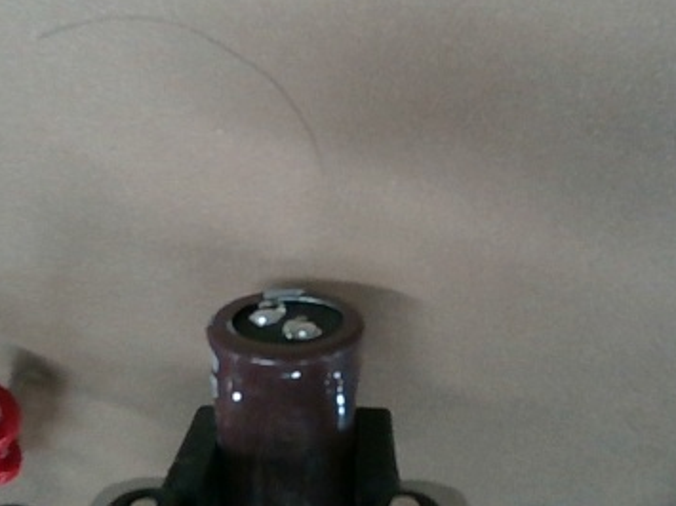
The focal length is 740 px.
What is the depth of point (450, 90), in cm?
14.8
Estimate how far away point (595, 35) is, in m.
0.14
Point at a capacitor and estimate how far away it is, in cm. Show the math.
Position in the image: (282, 455)
Edge pixels: (225, 459), (353, 459)
Size in the image = 353 - 225 = 128 px
True size ≈ 2.4 cm
Distance = focal length × true size / size in the image = 740 × 2.4 / 128 = 13.9 cm
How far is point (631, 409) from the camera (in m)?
0.17
